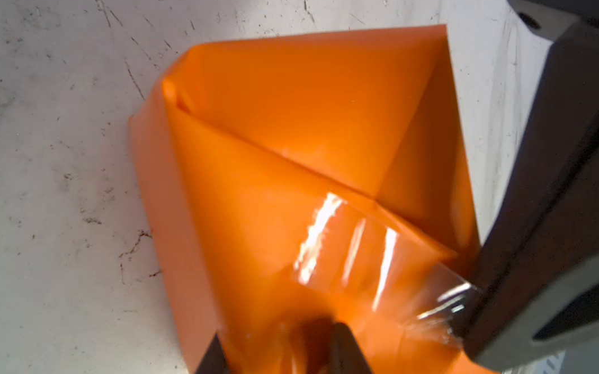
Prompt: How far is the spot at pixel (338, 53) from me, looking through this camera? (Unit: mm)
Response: 90 millimetres

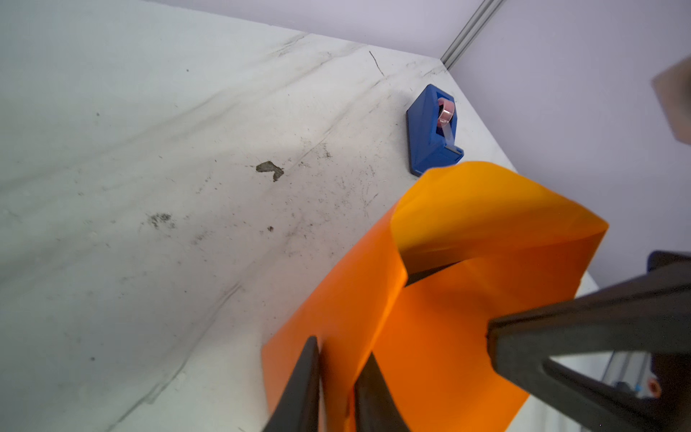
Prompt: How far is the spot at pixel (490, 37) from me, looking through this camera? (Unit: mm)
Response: 623 millimetres

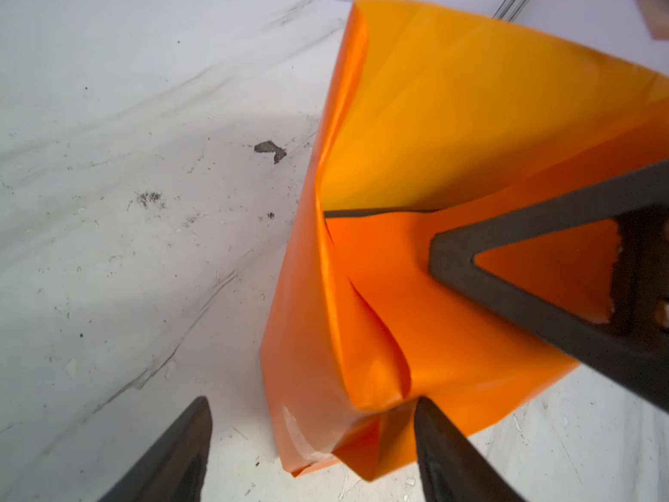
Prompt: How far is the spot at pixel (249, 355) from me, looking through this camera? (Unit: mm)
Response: 207 millimetres

